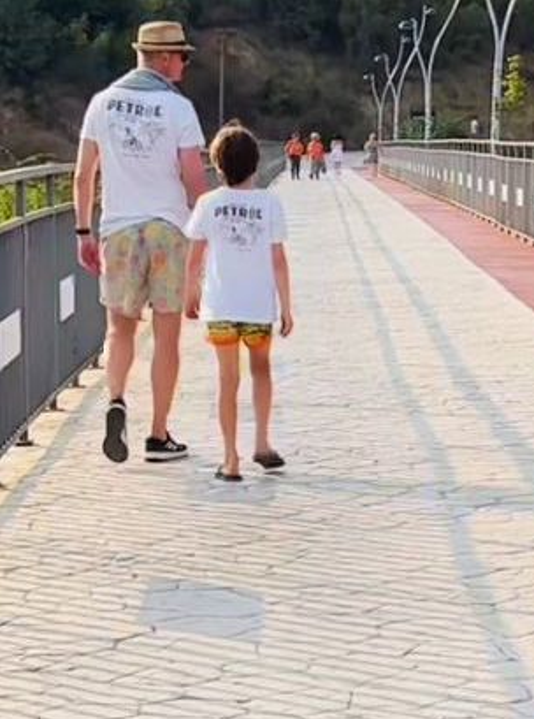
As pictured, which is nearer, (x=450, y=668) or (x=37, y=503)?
(x=450, y=668)

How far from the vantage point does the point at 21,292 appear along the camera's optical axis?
1077cm

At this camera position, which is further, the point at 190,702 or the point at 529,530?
the point at 529,530

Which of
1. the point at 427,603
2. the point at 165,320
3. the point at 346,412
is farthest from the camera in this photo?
the point at 346,412

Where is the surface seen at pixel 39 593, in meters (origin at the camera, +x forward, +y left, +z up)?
(7.29, 0.74, -0.76)

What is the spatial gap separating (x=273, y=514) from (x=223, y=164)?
171 cm

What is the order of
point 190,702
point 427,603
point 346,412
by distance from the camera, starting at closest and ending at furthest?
point 190,702
point 427,603
point 346,412

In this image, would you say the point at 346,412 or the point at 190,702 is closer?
the point at 190,702

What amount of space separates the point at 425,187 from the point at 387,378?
151 ft

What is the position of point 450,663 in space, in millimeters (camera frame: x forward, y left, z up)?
(6286, -517, -855)

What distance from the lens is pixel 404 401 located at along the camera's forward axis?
12.8 metres

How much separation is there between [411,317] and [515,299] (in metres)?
2.53

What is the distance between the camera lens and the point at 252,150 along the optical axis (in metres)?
9.74

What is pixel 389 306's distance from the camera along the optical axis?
19.9 meters

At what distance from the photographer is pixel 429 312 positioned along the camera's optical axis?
761 inches

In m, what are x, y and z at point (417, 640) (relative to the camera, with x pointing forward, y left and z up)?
(6.58, -0.44, -0.83)

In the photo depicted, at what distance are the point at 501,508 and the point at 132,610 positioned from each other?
246 cm

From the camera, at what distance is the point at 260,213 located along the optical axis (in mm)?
9657

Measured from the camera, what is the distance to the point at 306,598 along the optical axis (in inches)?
283

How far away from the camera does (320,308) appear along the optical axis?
64.7 feet

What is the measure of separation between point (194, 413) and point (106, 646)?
5.71m

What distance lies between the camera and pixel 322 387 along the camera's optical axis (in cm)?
1349

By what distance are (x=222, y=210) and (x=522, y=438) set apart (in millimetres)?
2309
